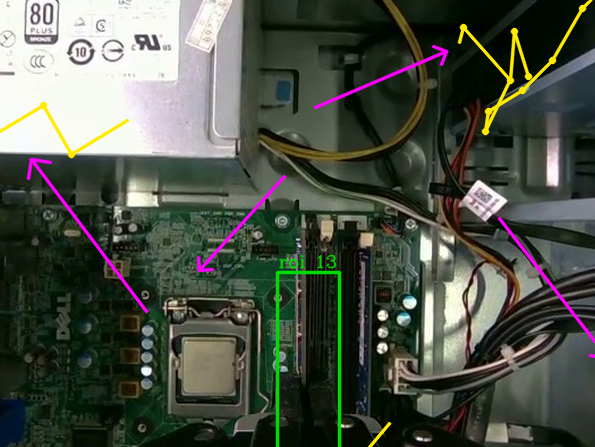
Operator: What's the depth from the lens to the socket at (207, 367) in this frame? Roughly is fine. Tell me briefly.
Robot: Its depth is about 25 centimeters.
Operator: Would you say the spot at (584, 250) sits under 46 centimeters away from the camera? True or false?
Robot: True.
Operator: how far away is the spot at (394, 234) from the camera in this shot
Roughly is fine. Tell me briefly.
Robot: Its depth is about 26 centimeters.
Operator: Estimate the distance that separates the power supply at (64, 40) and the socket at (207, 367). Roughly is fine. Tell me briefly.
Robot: Best guess: 18 centimeters.
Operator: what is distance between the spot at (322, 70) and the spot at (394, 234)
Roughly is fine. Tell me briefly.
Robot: Straight line: 10 centimeters.
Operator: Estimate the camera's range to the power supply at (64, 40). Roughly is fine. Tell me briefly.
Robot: That's 11 centimeters.
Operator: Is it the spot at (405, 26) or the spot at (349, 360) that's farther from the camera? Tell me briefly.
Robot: The spot at (349, 360) is more distant.
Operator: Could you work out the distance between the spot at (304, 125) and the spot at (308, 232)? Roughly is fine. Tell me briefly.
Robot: They're about 6 centimeters apart.
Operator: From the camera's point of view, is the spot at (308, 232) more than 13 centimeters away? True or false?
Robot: True.
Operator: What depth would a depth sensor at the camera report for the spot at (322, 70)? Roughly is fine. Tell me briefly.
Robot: Maybe 27 centimeters.
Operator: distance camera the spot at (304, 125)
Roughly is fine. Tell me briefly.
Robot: Looks like 26 centimeters.
